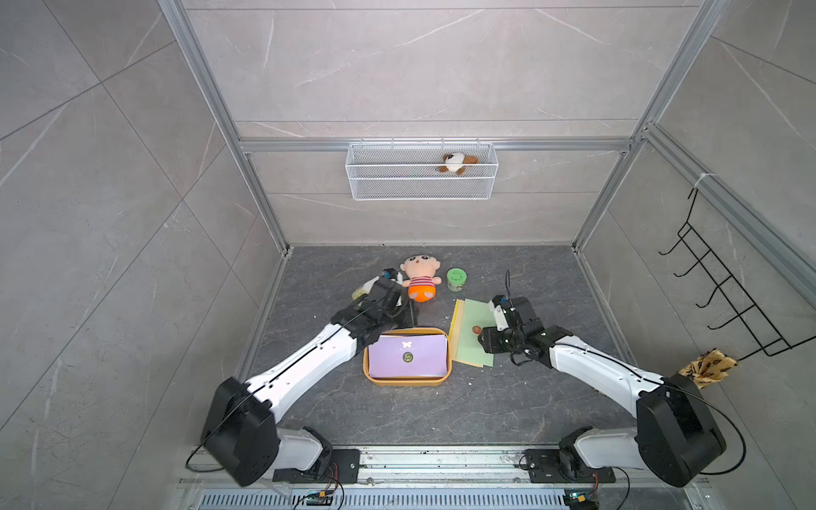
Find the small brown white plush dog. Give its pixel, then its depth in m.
(456, 162), 0.883 m
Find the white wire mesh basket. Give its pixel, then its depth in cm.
(443, 171), 90.0 cm
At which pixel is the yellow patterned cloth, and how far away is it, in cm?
(710, 366), 67.0 cm
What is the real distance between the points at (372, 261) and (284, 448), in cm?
74.6
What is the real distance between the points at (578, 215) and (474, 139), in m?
0.525
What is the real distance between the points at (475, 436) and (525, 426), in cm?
13.3
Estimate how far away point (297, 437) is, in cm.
57.2
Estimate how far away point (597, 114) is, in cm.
88.5
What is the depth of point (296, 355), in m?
0.498
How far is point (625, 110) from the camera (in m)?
0.875
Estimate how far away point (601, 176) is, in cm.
103.6
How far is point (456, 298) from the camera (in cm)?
106.3
